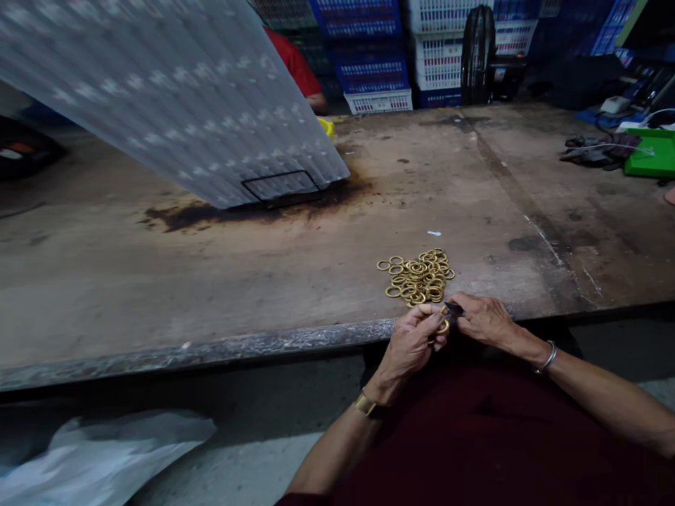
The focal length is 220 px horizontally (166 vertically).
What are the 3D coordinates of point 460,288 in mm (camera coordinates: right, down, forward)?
(214, 90, 367)

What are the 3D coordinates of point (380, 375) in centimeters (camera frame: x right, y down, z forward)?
(4.9, 19.8, 27.9)

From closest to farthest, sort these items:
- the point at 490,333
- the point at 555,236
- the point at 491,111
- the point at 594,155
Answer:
the point at 490,333 → the point at 555,236 → the point at 594,155 → the point at 491,111

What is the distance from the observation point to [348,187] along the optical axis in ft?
2.274

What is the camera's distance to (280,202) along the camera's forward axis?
741mm

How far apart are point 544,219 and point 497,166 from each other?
29.0 cm

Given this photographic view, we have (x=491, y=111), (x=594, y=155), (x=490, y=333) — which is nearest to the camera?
(x=490, y=333)

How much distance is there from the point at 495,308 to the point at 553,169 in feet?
2.020

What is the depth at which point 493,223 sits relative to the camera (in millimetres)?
429

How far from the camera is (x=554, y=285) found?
29.3 centimetres

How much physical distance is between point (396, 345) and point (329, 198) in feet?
1.788

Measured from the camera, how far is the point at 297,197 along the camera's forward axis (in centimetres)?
73.5

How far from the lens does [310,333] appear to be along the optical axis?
44.2 cm

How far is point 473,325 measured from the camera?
254 mm

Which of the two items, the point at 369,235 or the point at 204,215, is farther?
the point at 204,215

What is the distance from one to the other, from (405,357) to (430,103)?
2.595 metres

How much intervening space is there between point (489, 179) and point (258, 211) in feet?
2.113

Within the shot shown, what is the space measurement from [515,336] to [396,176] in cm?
62.5

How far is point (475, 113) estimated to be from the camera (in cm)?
77.6

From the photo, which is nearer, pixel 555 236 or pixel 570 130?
pixel 555 236

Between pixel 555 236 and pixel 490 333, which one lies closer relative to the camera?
pixel 490 333

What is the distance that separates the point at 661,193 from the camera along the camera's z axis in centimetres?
29.0

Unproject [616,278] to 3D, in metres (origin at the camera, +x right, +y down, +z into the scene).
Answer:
(0.496, 0.064, 0.250)
